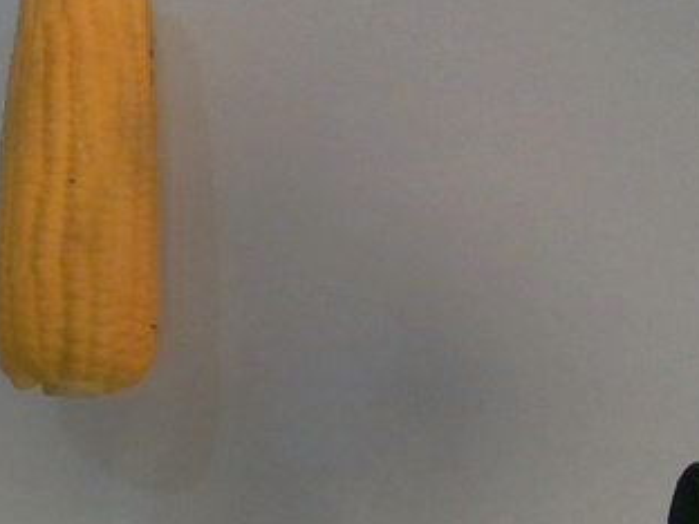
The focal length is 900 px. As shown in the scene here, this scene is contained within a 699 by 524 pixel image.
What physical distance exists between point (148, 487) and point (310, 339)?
0.071 m

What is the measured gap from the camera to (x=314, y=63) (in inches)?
12.34

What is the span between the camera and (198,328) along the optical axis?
0.291 metres

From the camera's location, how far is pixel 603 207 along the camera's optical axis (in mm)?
315

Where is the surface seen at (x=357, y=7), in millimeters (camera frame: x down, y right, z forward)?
(-89, 2, 320)

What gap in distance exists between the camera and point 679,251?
0.315m

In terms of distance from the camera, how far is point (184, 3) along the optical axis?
31.2cm

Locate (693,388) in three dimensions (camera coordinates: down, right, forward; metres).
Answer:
(0.042, 0.111, 0.306)

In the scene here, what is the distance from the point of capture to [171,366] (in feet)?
0.945

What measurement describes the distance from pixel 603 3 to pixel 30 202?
0.211 metres

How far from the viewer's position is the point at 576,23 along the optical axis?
0.327m

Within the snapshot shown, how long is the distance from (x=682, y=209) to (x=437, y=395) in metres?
0.105

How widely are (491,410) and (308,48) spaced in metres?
0.138

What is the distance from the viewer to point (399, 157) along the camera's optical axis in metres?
0.311

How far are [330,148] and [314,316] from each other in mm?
58

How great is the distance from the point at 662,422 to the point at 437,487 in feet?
0.249

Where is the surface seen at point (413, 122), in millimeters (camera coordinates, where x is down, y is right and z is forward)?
(-48, 21, 314)

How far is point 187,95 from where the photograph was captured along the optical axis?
305mm
